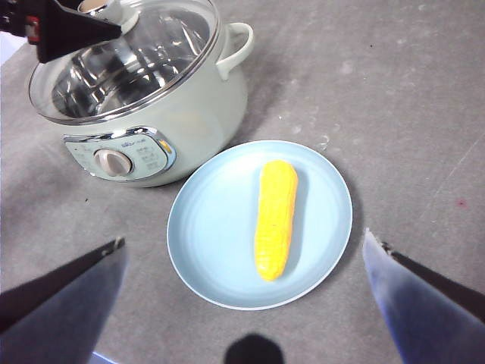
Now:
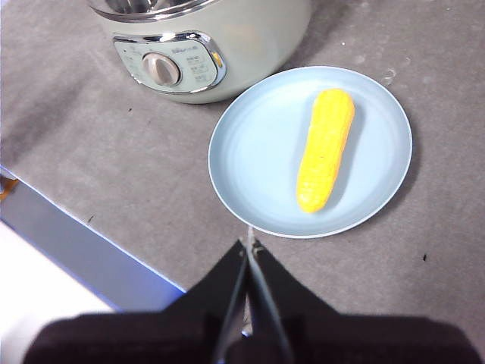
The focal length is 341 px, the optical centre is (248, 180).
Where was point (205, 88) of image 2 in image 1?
[158, 173]
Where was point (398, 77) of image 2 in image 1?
[331, 142]
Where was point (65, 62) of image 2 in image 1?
[18, 160]
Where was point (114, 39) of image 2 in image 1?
[65, 140]
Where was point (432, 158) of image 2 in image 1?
[372, 211]
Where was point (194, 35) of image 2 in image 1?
[141, 129]
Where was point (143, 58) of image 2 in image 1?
[94, 154]
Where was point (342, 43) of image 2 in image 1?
[279, 117]
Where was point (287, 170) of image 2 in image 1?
[245, 240]
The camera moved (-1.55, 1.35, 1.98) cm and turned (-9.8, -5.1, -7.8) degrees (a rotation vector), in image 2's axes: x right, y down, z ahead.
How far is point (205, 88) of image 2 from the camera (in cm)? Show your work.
Same point in image 1: (158, 173)
Lens distortion: small
With the camera's turn undone = (158, 173) rotated by (9.8, 5.1, 7.8) degrees = (194, 104)
Disparity in y = 104 - 88 = 16 px
Pixels from centre = 104 - 180 = -76 px
Depth = (focal length * move down - pixels from centre * move ahead) / disparity = (341 * 1.35 - (-76) * 1.98) / 16 = (460.35 - (-150.48)) / 16 = 610.83 / 16 = 38.2 cm
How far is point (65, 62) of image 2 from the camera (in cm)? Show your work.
Same point in image 1: (18, 160)
Lens distortion: small
With the camera's turn undone = (18, 160) rotated by (9.8, 5.1, 7.8) degrees = (62, 74)
Disparity in y = 74 - 62 = 12 px
Pixels from centre = 74 - 180 = -106 px
Depth = (focal length * move down - pixels from centre * move ahead) / disparity = (341 * 1.35 - (-106) * 1.98) / 12 = (460.35 - (-209.88)) / 12 = 670.23 / 12 = 55.9 cm
